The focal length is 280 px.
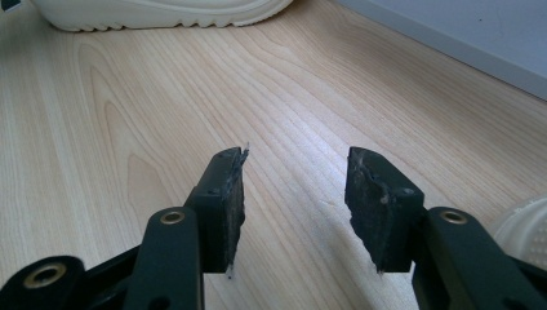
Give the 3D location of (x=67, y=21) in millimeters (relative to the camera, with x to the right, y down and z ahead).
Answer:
(-191, -124, 259)

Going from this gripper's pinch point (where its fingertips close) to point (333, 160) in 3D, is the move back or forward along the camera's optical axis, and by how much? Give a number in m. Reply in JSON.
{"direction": "forward", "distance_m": 0.042}

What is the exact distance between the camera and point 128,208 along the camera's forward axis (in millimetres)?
165

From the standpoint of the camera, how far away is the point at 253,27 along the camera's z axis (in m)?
0.22

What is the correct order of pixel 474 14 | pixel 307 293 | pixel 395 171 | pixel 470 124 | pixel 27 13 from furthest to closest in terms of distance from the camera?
pixel 27 13 → pixel 474 14 → pixel 470 124 → pixel 307 293 → pixel 395 171

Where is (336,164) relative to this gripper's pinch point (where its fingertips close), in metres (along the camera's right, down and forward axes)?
(0.026, -0.001, 0.040)

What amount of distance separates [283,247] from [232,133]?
0.249 feet

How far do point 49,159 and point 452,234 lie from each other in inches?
9.40

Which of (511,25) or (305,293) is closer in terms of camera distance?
(305,293)

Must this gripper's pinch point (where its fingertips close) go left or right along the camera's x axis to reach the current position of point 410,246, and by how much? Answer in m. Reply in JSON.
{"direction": "right", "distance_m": 0.028}

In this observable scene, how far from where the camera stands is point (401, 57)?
17.8 centimetres

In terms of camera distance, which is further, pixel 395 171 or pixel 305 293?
pixel 305 293

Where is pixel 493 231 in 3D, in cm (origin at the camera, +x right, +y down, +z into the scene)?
(9.8, 3.4, 12.3)

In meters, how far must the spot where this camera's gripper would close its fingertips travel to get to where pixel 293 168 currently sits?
0.04

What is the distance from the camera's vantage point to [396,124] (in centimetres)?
15.7

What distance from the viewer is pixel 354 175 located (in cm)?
9.6

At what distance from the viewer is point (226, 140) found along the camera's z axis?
0.571 feet

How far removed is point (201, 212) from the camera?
7.3 centimetres

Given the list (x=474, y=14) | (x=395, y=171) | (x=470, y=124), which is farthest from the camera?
(x=474, y=14)

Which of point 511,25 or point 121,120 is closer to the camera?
point 511,25

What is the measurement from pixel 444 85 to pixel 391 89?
2.9cm

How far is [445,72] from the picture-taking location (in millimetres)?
167

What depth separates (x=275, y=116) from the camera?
0.575 feet

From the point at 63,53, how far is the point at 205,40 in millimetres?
139

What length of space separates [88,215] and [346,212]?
0.496 ft

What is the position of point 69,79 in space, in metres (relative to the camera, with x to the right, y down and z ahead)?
(-0.171, -0.063, 0.234)

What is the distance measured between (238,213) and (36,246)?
0.15 metres
